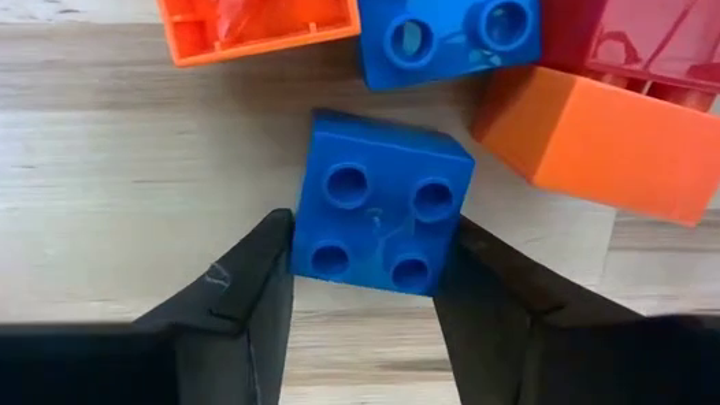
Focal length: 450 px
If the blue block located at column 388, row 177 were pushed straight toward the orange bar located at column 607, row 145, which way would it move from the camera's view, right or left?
right
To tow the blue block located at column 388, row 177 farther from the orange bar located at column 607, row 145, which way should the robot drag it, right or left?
left
